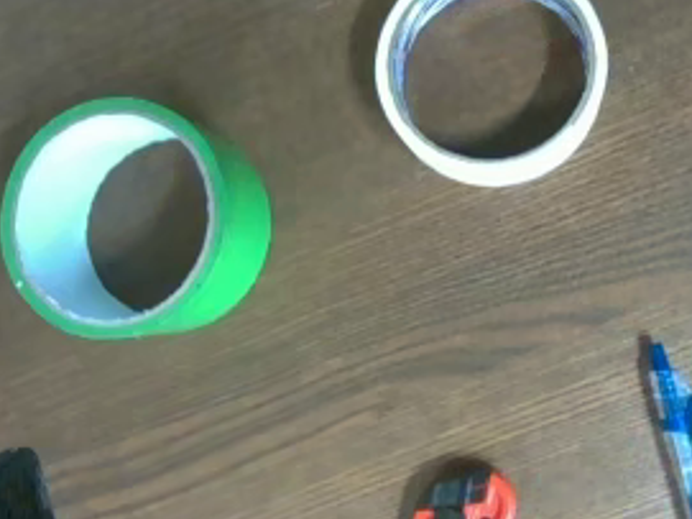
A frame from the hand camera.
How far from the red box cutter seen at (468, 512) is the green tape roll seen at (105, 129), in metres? Roughly 0.204 metres in a straight line.
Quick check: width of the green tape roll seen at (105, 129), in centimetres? It measures about 9.9 centimetres.
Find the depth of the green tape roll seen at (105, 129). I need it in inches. The camera is 12.8 inches from the green tape roll seen at (105, 129).
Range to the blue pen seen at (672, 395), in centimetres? It's roughly 31.7 centimetres from the lens.
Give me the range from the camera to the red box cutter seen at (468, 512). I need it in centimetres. Maybe 31.6 centimetres.
